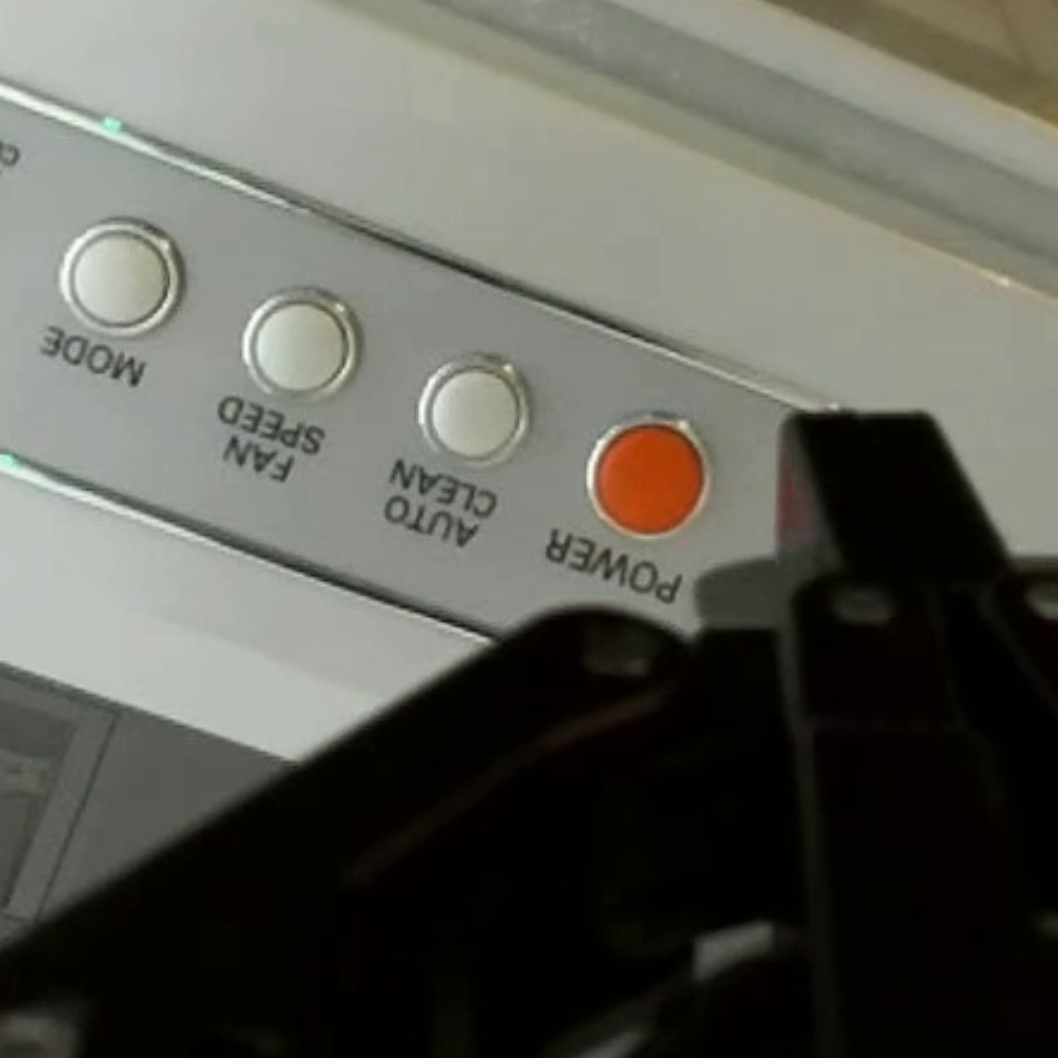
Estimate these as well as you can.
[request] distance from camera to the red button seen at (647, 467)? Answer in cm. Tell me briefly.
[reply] Maybe 25.3 cm.
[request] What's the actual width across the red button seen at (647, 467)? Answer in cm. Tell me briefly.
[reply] roughly 1.7 cm
